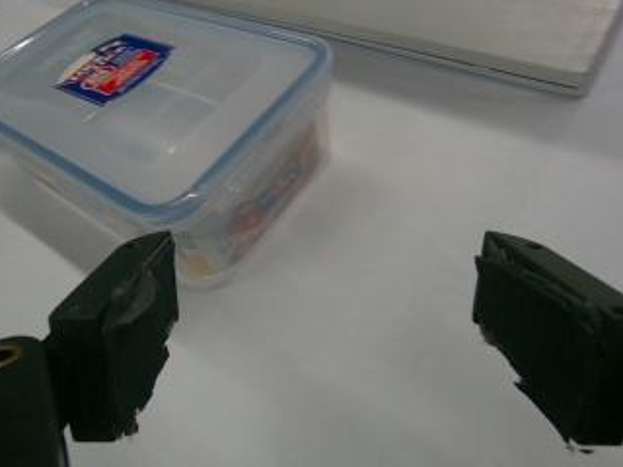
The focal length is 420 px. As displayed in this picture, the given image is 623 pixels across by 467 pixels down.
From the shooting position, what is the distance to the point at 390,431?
17.0 cm

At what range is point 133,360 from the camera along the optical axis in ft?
0.24

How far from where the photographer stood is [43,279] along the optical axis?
0.23 metres

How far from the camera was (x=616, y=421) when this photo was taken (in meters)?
0.07

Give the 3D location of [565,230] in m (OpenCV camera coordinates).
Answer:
(0.123, -0.001, 0.211)

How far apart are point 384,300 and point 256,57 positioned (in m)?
0.13

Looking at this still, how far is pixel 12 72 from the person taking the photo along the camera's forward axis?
227 mm

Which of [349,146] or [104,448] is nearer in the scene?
[104,448]

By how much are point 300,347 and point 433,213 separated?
9.9cm

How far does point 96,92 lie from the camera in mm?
201

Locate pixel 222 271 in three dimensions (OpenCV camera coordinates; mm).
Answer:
(-46, 19, 215)

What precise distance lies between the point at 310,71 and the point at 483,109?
126mm

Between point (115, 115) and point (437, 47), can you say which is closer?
point (115, 115)

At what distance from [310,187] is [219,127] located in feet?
0.27

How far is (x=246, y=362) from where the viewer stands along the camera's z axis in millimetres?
192

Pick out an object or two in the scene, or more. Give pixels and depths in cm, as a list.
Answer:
- container [150, 107]: 18.9 cm
- slab [479, 37]: 27.7 cm

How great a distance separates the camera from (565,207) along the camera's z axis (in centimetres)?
21.8

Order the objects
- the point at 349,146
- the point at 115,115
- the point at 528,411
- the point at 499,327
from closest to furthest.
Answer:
the point at 499,327, the point at 528,411, the point at 115,115, the point at 349,146
